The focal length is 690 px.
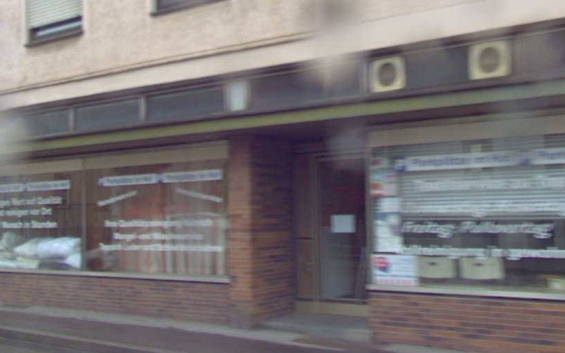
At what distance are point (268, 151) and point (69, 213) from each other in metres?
6.28

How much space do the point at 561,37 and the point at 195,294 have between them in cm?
527

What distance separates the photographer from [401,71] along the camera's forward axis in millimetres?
7293

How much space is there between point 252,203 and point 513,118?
3.14 metres

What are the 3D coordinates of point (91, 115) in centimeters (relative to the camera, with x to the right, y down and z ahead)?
(-286, -88, 1031)

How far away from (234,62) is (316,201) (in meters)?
2.36

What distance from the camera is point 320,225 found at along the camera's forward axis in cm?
884

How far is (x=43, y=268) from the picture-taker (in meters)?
10.8

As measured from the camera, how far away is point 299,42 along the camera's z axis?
7836mm

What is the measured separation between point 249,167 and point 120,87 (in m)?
2.38

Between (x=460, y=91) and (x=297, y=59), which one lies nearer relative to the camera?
(x=460, y=91)

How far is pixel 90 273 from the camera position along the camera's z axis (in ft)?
33.1

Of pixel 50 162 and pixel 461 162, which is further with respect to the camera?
pixel 50 162

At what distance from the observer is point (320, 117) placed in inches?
297

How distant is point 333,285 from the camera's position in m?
9.49

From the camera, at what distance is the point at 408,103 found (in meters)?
7.01

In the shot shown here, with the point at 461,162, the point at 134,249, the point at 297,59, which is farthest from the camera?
the point at 134,249

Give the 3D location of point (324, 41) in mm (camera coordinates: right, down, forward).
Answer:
(455, -1441, 7648)

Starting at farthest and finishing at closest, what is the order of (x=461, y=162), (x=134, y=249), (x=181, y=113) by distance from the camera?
(x=134, y=249) > (x=181, y=113) > (x=461, y=162)

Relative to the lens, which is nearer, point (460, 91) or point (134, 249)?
point (460, 91)

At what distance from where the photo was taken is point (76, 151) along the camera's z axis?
1034 cm

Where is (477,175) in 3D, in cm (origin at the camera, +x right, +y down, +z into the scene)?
(196, -1, 708)

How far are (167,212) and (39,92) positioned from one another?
2.60 m
